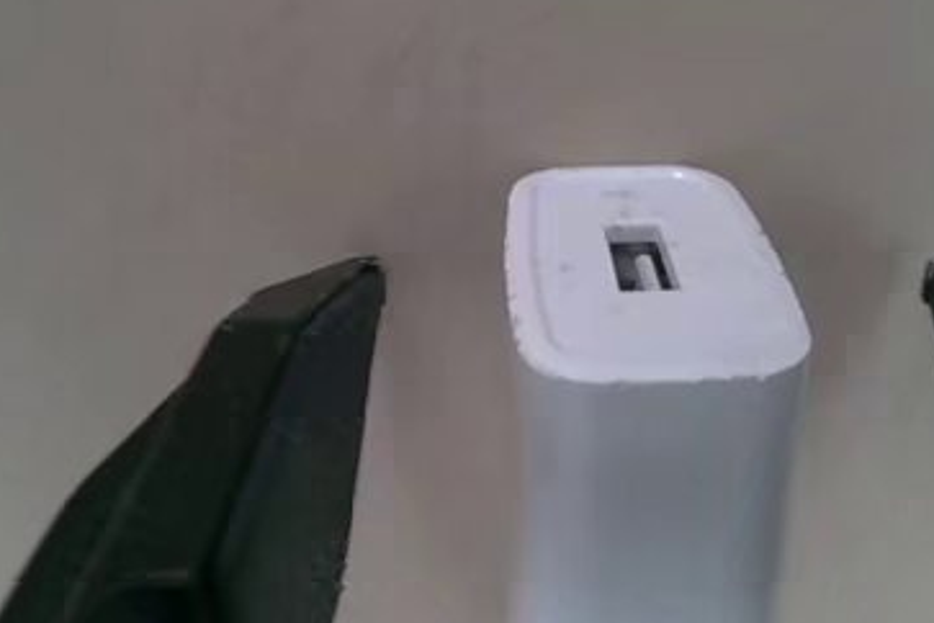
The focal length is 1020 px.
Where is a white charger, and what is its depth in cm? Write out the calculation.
Location: (654, 469)
Opposite edges: (524, 484), (788, 480)
Size in pixels = √((788 − 524)² + (484 − 480)²) = 264 px
Physical size ≈ 2.2 cm
Depth = focal length × physical size ÷ size in pixels = 1020 × 2.2 ÷ 264 = 8.5 cm
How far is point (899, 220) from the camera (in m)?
0.110
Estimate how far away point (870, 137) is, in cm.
10.6
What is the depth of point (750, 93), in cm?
10.4
